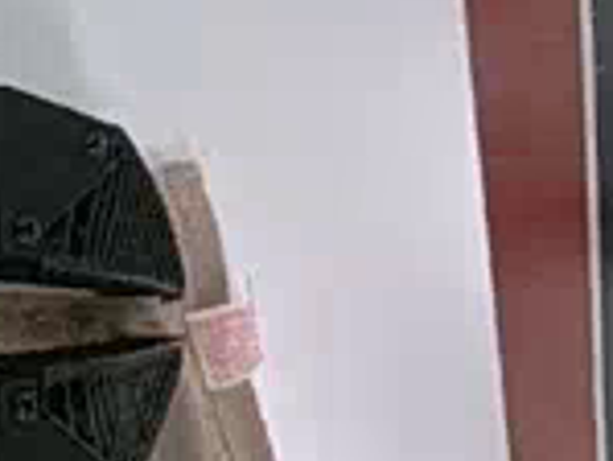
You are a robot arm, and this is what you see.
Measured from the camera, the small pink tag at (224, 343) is 27.4 cm away.
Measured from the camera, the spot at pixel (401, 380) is 37.8 cm away.
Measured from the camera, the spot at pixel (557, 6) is 264.7 cm away.
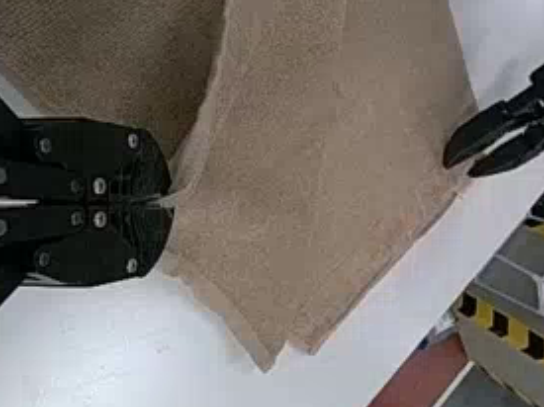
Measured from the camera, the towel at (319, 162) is 37.5 cm away.
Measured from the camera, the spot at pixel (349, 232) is 43.3 cm away.
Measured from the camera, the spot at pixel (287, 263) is 39.5 cm away.
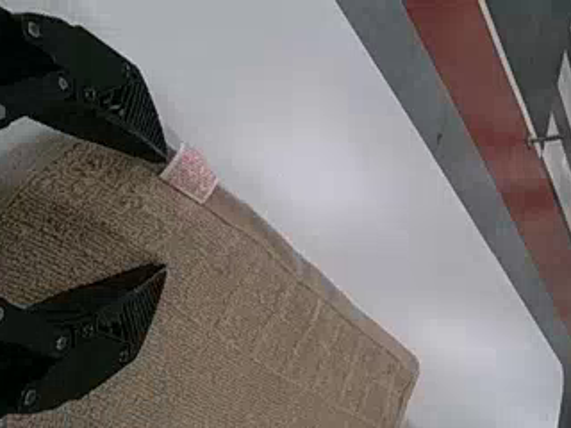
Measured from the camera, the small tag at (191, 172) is 20.4 cm away.
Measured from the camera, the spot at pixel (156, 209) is 19.9 cm away.
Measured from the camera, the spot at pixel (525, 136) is 298.2 cm away.
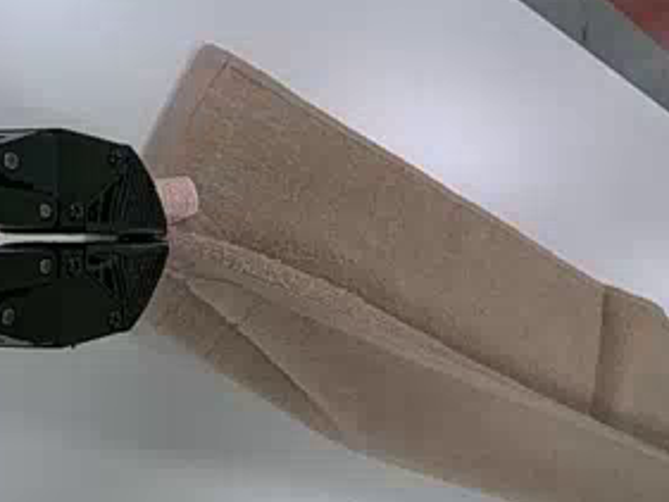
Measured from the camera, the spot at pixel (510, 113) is 47.3 cm away.
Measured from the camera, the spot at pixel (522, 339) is 42.0 cm away.
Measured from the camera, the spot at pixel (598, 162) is 52.8 cm away.
